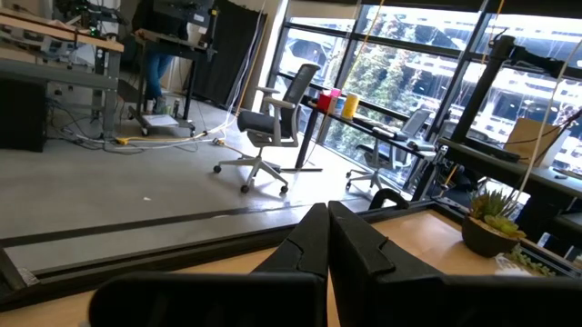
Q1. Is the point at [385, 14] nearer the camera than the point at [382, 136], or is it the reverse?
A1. point at [382, 136]

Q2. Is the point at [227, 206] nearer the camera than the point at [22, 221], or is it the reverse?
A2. point at [22, 221]

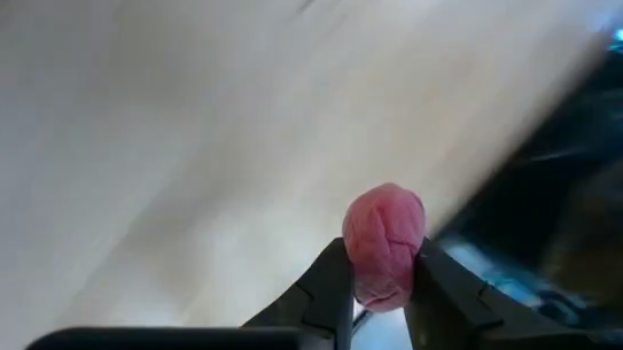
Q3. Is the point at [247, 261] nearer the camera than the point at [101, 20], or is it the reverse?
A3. point at [101, 20]

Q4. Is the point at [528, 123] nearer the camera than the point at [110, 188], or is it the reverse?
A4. point at [110, 188]

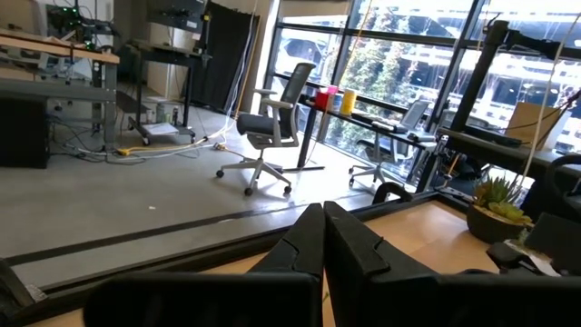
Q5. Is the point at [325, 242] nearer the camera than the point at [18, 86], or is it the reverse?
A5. point at [325, 242]

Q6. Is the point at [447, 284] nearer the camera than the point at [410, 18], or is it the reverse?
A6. point at [447, 284]

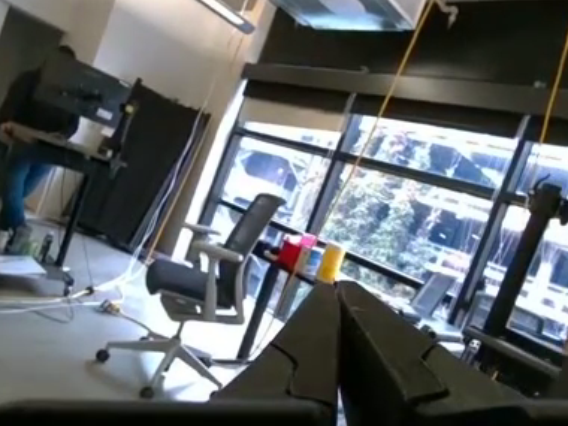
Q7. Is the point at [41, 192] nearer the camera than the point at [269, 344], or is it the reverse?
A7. point at [269, 344]

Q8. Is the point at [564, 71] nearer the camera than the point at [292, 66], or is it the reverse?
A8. point at [564, 71]

